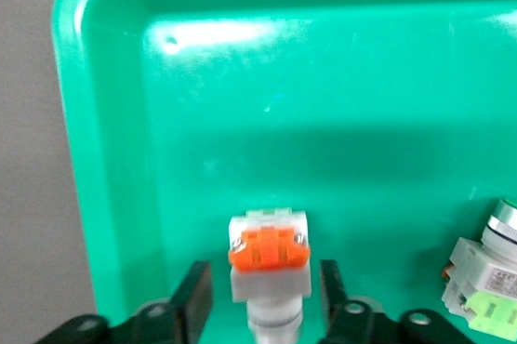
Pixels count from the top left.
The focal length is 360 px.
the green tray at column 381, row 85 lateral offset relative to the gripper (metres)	right by 0.06
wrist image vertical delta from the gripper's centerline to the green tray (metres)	up by 0.10
